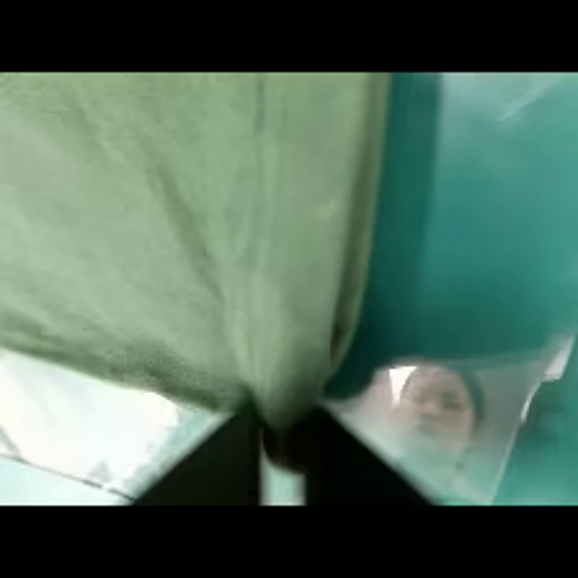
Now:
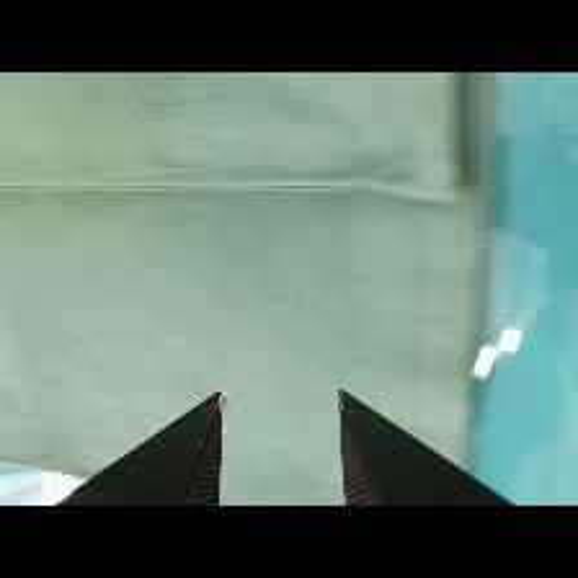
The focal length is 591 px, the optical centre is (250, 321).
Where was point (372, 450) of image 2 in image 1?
on the gripper
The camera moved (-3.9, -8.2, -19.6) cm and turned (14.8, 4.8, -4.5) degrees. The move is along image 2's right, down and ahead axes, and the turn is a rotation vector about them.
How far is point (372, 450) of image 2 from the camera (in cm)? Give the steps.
Match in image 1: it moves with the camera, so can't triangulate
Depth ~ 13.1 cm
